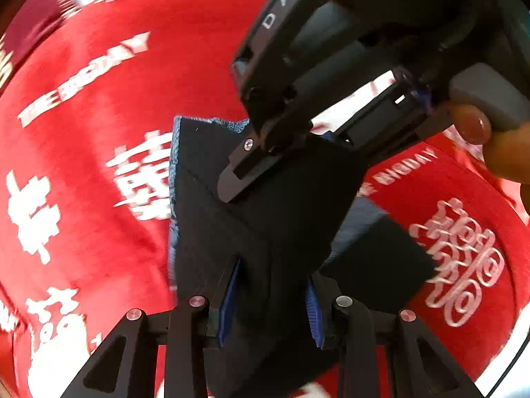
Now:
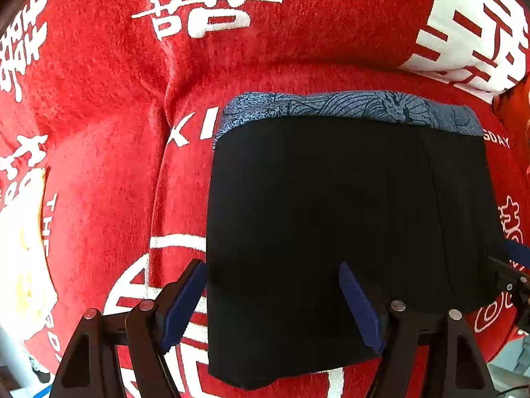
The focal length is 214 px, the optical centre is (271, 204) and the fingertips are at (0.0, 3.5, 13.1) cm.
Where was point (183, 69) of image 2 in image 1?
[163, 240]
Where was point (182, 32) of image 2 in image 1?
[153, 216]
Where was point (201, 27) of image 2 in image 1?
[162, 213]
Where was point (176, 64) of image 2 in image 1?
[158, 237]
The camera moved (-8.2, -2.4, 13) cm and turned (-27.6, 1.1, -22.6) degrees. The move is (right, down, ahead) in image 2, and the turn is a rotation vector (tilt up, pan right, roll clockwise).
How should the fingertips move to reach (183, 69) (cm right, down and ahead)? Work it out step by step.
Match in image 1: (163, 240)
Lens distortion: too large to triangulate
Depth by eye ≈ 20.8 cm
Right of the camera ≈ -10.8 cm
Down from the camera ≈ -16.5 cm
Offset = (right, down, depth) − fingertips = (-10.8, -16.5, 20.8) − (0.0, 3.5, 13.1) = (-10.8, -20.0, 7.7) cm
Between the fingers? no
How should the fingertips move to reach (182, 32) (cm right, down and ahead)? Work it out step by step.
Match in image 1: (153, 216)
Lens distortion: too large to triangulate
Depth by eye ≈ 16.0 cm
Right of the camera ≈ -9.6 cm
Down from the camera ≈ -18.6 cm
Offset = (right, down, depth) − fingertips = (-9.6, -18.6, 16.0) − (0.0, 3.5, 13.1) = (-9.6, -22.1, 2.9) cm
Between the fingers? no
